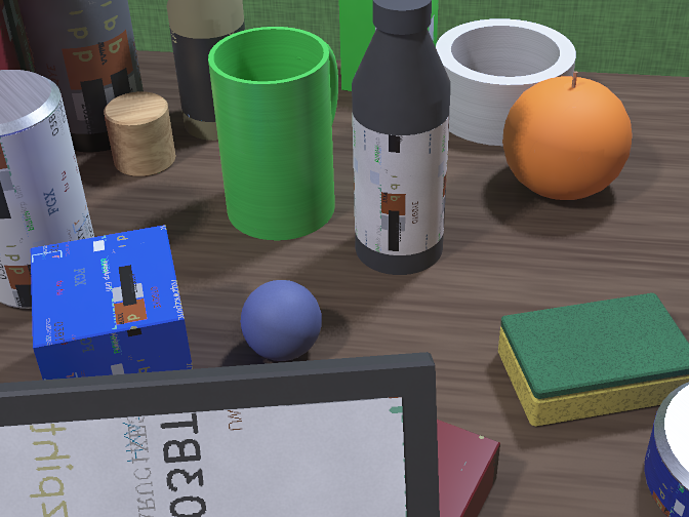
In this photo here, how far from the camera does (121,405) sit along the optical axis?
252 millimetres

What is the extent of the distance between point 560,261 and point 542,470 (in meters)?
0.16

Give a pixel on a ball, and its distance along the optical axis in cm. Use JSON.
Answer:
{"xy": [281, 320], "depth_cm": 50.5}

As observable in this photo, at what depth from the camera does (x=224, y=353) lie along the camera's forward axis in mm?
538

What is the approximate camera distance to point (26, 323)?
1.840 ft

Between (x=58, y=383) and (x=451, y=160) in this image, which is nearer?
(x=58, y=383)

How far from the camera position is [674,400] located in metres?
0.46

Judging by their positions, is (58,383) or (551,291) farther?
(551,291)

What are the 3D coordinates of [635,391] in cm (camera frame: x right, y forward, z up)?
(14.3, 48.9, -6.5)

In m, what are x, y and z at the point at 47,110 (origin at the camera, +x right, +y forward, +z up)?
(-0.152, 0.508, 0.076)

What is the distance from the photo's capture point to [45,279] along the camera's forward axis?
1.596 ft

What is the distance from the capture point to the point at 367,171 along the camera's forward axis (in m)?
0.55

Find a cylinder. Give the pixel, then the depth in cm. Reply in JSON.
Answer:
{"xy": [139, 133], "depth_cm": 64.9}

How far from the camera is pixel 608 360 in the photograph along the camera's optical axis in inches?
19.29

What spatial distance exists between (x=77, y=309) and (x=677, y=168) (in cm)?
40.8

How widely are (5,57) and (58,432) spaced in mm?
442

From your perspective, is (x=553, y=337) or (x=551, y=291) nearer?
(x=553, y=337)

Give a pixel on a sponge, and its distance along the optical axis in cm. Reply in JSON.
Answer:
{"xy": [595, 358], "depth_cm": 49.1}

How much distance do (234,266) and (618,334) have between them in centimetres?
22.8

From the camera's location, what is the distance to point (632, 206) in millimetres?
631
